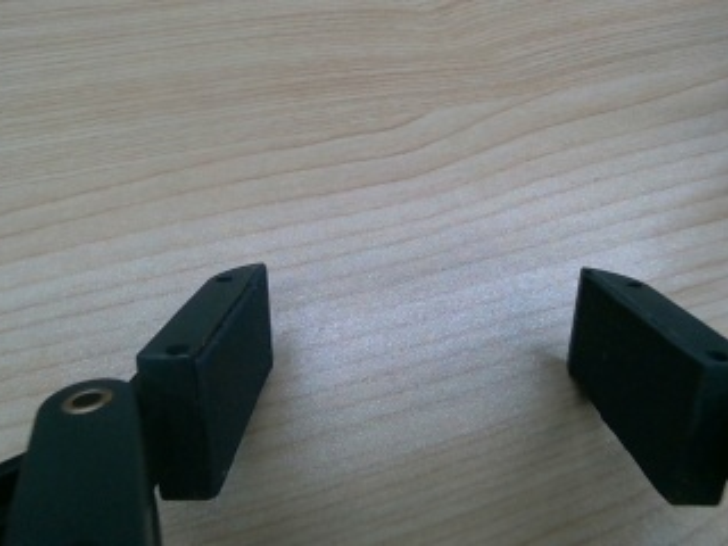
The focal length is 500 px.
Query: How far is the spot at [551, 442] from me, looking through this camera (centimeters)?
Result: 10.1 cm.
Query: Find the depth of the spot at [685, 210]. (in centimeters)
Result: 12.8 cm.
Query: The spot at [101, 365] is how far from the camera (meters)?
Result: 0.110 m.
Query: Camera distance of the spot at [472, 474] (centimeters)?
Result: 9.8 cm.
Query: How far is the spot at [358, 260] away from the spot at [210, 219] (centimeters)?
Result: 4.0 cm.
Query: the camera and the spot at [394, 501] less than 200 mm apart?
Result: Yes.
